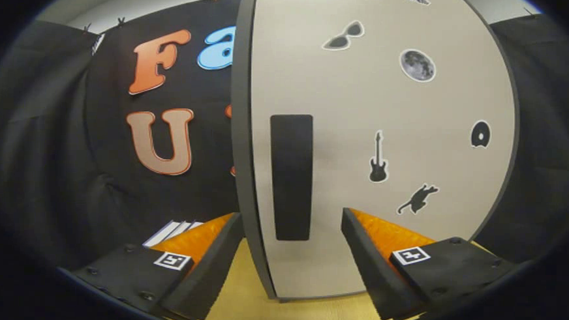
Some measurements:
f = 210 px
I want to know how far point (180, 191) is from the camera. roughly 71.5 centimeters
Depth comparison between point (159, 163) and the tall black handle strip at pixel (292, 177): which is farther? point (159, 163)
i need the depth for the cabinet door at pixel (390, 115) roughly 17.1 centimeters
Seen from the camera, which is farther off, point (208, 105) or point (261, 3)? point (208, 105)
What's the camera's distance to point (197, 265)? roughly 8.1 centimeters
What's the z-distance of point (365, 141) from the camera? roughly 17.9 centimeters
Please tell me the depth of point (256, 163) as seen from the camera. roughly 18.4 centimeters
